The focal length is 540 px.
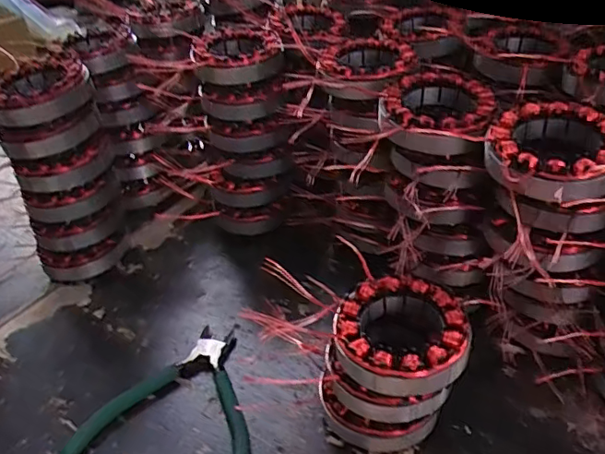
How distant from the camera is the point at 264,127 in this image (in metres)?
0.529

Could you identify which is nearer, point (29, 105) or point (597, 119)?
point (597, 119)

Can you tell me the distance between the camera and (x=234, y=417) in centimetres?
40.5

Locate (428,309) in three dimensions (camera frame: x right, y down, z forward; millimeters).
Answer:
(89, 58, 379)

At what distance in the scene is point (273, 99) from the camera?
518 mm

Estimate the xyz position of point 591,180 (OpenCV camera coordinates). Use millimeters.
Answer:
(177, -29, 325)

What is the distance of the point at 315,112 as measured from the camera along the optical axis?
453 millimetres

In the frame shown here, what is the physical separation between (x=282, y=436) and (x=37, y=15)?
103.8cm

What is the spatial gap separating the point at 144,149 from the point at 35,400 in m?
0.286

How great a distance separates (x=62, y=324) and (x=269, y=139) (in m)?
0.258

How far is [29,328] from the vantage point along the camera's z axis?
514 millimetres

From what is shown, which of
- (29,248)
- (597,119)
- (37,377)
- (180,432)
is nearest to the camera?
(597,119)

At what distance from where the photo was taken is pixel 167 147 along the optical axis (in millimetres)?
595

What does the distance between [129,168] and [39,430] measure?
0.301 metres

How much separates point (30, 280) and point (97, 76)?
0.239 m

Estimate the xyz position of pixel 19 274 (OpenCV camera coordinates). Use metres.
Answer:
(-0.308, 0.052, 0.606)

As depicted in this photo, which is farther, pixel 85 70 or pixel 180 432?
pixel 85 70

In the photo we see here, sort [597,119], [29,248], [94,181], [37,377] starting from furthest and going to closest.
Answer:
[29,248] → [94,181] → [37,377] → [597,119]

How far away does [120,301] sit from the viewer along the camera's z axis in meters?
0.529

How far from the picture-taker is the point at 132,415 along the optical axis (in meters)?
0.425

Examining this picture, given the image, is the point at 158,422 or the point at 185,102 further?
the point at 185,102

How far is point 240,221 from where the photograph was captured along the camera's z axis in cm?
57.9

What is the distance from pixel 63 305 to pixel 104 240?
0.073 meters
